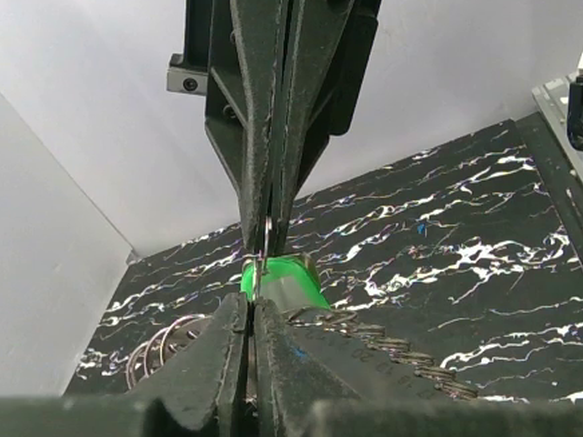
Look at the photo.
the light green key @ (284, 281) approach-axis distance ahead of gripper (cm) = 0.9
